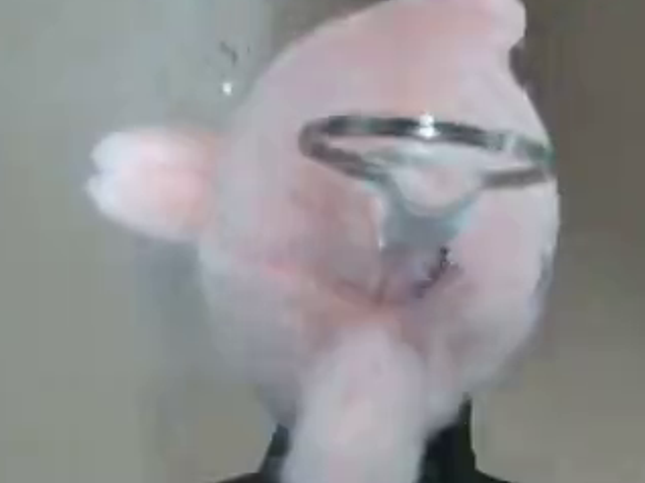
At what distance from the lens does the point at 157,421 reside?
465mm

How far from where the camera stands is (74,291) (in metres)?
0.44

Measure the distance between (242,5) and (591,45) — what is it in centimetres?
18.3

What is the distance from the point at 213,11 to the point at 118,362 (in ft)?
0.65

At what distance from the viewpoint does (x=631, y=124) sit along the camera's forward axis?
0.41m

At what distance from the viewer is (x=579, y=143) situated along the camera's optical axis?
415 mm

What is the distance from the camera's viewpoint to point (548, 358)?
45.8 centimetres

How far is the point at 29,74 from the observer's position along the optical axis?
1.311 feet

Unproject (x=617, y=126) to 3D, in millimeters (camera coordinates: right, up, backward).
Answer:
(162, 63, -412)

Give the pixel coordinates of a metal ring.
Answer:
[428,130]

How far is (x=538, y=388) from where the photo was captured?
46.5cm

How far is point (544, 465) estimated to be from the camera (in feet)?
1.58

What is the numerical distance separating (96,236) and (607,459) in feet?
1.08

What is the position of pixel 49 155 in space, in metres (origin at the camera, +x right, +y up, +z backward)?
(-0.135, 0.044, -0.413)
